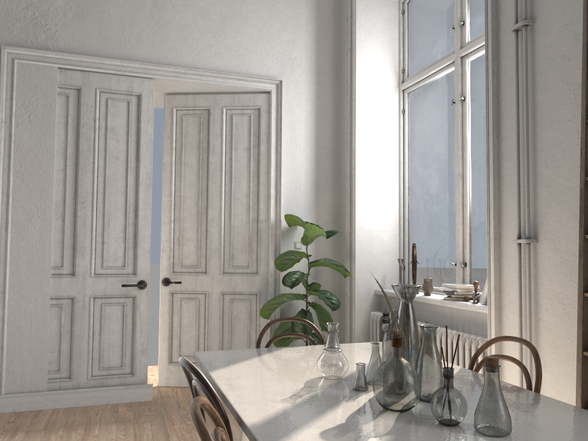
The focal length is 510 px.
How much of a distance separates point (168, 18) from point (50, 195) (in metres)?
1.88

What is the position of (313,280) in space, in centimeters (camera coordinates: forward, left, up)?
(492, -19, -54)

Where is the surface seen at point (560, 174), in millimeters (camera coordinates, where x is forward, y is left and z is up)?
(2510, -1315, 249)

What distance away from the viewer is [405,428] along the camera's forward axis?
4.85 feet

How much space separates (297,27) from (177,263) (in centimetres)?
258

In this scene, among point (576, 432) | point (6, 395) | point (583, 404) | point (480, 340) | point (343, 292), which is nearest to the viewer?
point (576, 432)

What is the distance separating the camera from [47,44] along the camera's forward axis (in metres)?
4.26

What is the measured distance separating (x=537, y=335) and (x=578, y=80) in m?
1.28

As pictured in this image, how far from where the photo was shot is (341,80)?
5.06 m

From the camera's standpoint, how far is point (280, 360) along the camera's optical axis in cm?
238

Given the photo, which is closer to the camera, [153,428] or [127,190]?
[153,428]

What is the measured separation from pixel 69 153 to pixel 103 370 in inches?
73.5

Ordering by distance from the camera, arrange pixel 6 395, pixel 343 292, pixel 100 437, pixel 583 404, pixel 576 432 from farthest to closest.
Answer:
1. pixel 343 292
2. pixel 6 395
3. pixel 100 437
4. pixel 583 404
5. pixel 576 432

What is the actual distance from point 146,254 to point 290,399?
3.00 m

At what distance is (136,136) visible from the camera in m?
4.50

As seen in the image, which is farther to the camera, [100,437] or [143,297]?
[143,297]

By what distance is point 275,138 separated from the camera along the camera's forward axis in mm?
4861

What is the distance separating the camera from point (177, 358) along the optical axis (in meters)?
4.84

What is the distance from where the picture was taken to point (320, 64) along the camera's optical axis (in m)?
5.05

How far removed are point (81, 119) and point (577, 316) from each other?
392 centimetres

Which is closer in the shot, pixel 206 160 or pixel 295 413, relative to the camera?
pixel 295 413

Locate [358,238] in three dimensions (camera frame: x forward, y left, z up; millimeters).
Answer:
(4695, -590, -121)

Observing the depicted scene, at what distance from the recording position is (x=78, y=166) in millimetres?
4305
